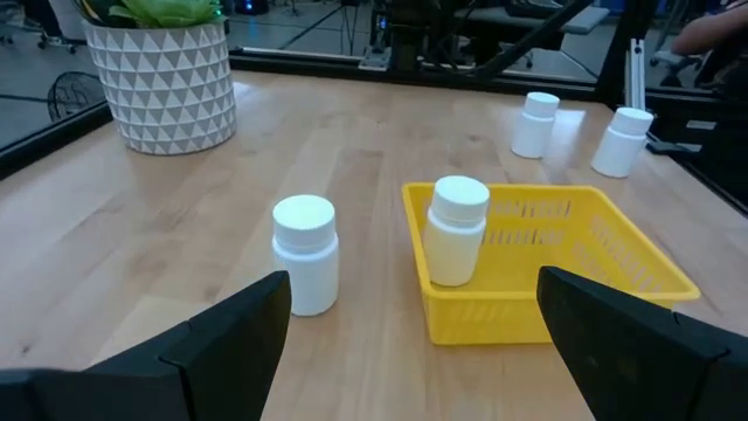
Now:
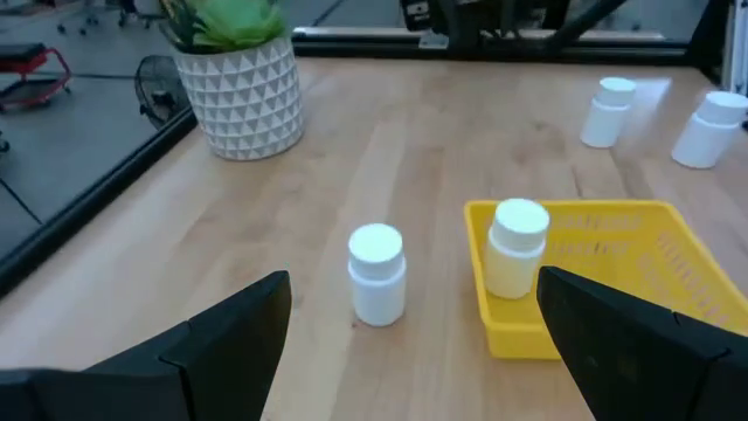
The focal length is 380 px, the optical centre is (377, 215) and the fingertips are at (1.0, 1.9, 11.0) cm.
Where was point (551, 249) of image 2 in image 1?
[490, 238]
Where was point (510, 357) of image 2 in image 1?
[452, 343]
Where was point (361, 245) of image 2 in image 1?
[288, 213]
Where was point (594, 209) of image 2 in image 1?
[529, 194]
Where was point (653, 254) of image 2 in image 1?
[589, 241]
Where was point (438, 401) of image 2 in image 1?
[374, 393]
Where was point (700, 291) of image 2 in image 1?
[637, 276]
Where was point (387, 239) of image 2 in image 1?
[318, 208]
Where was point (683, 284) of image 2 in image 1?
[620, 270]
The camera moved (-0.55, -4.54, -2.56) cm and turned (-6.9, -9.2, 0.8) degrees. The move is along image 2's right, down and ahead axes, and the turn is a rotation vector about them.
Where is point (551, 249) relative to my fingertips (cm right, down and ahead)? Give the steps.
Match in image 1: (490, 238)
Lens distortion: small
With the camera's turn undone = (490, 238) rotated by (6.9, 9.2, -0.8) degrees = (560, 190)
Parallax in y = 190 - 249 = -59 px
Pixels from centre = 190 - 215 = -25 px
Depth = (focal length * move down - pixels from centre * move ahead) / parallax = (380 * (-4.54) - (-25) * (-2.56)) / (-59) = (-1725.2 - 64) / (-59) = -1789.2 / (-59) = 30.3 cm
Right of the camera ≈ 14.0 cm
Down from the camera ≈ 2.8 cm
From the fingertips = (right, down, depth) - fingertips = (14.0, 2.8, 30.3) - (1.0, 1.9, 11.0) = (13.0, 0.9, 19.3) cm
Between the fingers? no
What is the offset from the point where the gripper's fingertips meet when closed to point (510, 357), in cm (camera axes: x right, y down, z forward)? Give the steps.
Match in image 1: (452, 343)
Lens distortion: small
With the camera's turn undone = (452, 343) rotated by (6.9, 9.2, -0.8) degrees = (516, 297)
Parallax in y = 297 - 357 = -60 px
Pixels from centre = 297 - 215 = 82 px
Depth = (focal length * move down - pixels from centre * move ahead) / parallax = (380 * (-4.54) - 82 * (-2.56)) / (-60) = (-1725.2 - (-209.92)) / (-60) = -1515.28 / (-60) = 25.3 cm
Right of the camera = (x - centre x) * depth / focal length = (510 - 377) * 25.3 / 380 = 8.9 cm
Down from the camera = (y - centre y) * depth / focal length = (357 - 215) * 25.3 / 380 = 9.5 cm
From the fingertips = (right, down, depth) - fingertips = (8.9, 9.5, 25.3) - (1.0, 1.9, 11.0) = (7.9, 7.6, 14.3) cm
Between the fingers? no
